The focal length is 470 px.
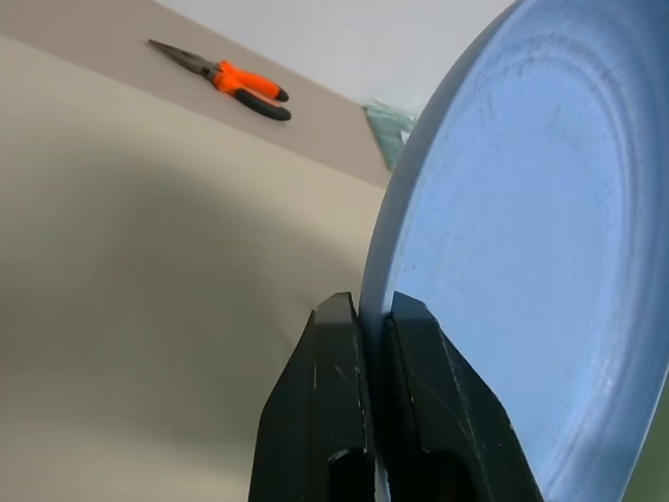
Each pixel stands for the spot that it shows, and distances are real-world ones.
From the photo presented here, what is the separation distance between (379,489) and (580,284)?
149 mm

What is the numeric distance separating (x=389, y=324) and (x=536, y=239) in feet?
0.322

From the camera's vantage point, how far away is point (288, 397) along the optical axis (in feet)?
0.217

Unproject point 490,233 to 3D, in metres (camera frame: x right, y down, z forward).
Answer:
(0.045, -0.005, 0.138)

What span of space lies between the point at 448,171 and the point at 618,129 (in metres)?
0.098

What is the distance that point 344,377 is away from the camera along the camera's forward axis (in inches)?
2.69

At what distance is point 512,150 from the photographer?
13.8 centimetres

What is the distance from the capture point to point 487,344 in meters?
0.147

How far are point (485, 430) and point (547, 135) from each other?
115 millimetres

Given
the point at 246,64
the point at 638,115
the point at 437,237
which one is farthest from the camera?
the point at 246,64

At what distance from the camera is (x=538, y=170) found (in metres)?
0.150

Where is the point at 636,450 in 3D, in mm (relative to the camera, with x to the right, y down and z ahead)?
(129, 85, 198)

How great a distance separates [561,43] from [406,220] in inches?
3.73

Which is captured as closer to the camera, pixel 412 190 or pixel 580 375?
pixel 412 190

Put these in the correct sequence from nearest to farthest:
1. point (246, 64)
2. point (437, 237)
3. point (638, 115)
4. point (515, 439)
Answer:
1. point (515, 439)
2. point (437, 237)
3. point (638, 115)
4. point (246, 64)

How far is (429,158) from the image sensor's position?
0.084m

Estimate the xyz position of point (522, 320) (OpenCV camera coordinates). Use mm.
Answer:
(64, 24, 162)

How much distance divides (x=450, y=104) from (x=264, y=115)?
463mm

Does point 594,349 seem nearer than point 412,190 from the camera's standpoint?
No

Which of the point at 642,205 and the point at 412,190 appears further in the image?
the point at 642,205

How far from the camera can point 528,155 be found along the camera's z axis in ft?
0.473

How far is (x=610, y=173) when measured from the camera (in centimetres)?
18.4

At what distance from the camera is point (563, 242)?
17.3cm
